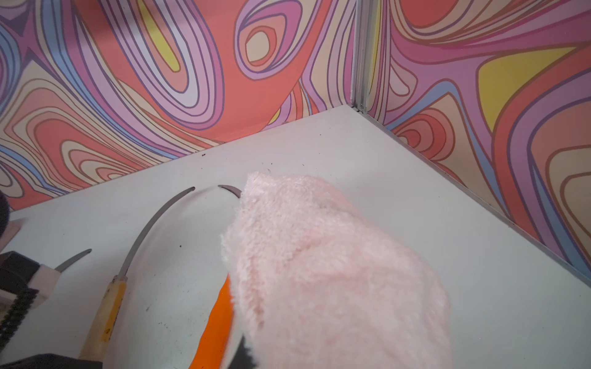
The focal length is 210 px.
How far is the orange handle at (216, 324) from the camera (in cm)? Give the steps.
True size ≈ 2.9 cm
Opposite edges: (207, 321), (230, 330)
Size in the image = √((230 − 207)² + (330 − 321)²) = 25 px
Depth = focal length × true size ÷ size in the image = 210 × 2.9 ÷ 25 = 24.4 cm
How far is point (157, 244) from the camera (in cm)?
36.6
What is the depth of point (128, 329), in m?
0.275
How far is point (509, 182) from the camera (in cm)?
31.4
